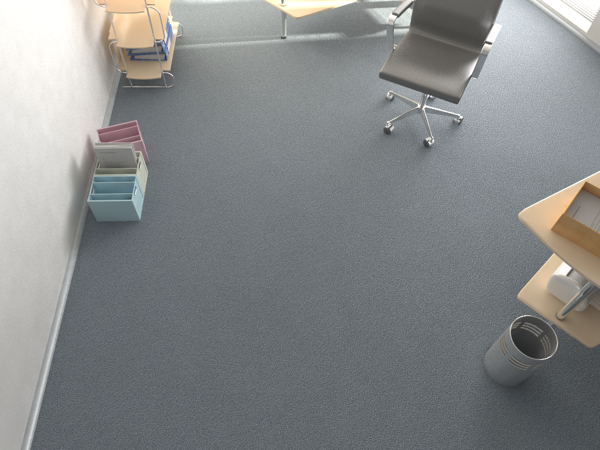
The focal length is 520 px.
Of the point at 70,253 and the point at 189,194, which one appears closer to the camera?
the point at 70,253

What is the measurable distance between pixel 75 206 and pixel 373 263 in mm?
1716

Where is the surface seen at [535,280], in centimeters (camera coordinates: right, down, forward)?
(116, 27, 255)

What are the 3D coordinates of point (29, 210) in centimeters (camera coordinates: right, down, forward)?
(-125, -7, 240)

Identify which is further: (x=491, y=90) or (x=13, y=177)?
(x=491, y=90)

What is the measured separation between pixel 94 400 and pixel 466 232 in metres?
2.17

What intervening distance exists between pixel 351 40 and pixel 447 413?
2824mm

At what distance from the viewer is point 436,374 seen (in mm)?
2557

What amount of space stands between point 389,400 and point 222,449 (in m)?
0.81

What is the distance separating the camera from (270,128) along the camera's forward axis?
3.48 meters

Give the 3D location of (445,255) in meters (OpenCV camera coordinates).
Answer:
(0.82, 0.17, 2.94)

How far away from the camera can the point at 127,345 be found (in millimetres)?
2604

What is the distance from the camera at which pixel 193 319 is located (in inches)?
106

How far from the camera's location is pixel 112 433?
2.37 meters

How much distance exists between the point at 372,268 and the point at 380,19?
232 centimetres

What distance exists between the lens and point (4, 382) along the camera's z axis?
2.17m

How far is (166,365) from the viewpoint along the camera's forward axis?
255cm

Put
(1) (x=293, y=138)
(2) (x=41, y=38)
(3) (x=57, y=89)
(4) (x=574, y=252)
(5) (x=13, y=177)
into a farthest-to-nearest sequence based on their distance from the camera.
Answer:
(1) (x=293, y=138) → (3) (x=57, y=89) → (2) (x=41, y=38) → (5) (x=13, y=177) → (4) (x=574, y=252)

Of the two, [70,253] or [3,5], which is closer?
[3,5]

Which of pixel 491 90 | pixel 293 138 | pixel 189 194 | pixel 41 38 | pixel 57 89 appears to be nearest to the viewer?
pixel 41 38

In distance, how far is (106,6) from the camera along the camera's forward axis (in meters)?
3.14

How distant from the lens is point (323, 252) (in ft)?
9.63

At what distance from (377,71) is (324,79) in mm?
407
